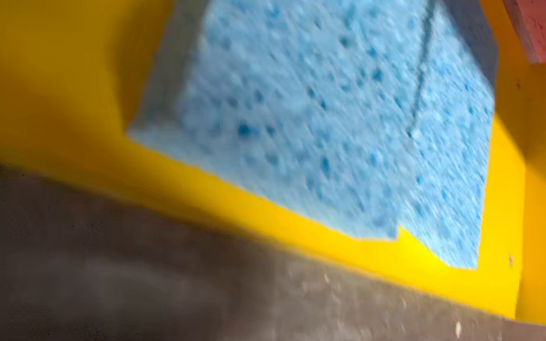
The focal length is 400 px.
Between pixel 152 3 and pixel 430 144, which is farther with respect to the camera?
pixel 430 144

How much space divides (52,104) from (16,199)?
0.75 inches

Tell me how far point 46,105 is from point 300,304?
8.5cm

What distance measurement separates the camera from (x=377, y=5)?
0.12 metres

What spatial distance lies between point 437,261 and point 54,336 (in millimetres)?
136

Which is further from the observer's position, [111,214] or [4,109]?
[111,214]

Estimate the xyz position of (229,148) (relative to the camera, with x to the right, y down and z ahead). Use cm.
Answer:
(-0.7, -0.4, 8.2)

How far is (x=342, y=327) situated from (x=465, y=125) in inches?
3.79

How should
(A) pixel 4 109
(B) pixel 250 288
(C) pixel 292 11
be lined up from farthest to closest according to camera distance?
(B) pixel 250 288 > (C) pixel 292 11 > (A) pixel 4 109

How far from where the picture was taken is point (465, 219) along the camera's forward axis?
162 millimetres

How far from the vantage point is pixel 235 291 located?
0.11 meters

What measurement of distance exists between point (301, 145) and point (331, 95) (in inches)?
0.64

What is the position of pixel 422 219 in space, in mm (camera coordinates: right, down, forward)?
(53, 17, 136)

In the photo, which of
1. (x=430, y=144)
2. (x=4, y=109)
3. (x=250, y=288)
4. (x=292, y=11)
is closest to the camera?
(x=4, y=109)

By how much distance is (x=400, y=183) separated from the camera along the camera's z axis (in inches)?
4.88

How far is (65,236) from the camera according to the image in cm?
8.9

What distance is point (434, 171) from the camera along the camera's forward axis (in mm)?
144

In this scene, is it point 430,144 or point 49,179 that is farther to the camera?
point 430,144

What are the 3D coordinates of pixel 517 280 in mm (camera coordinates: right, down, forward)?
(173, 74, 257)

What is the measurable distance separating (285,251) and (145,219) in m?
0.04

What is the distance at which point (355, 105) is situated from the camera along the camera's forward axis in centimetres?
10.9

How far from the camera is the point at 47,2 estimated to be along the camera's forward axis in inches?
3.05

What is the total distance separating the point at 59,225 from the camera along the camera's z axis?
0.09m
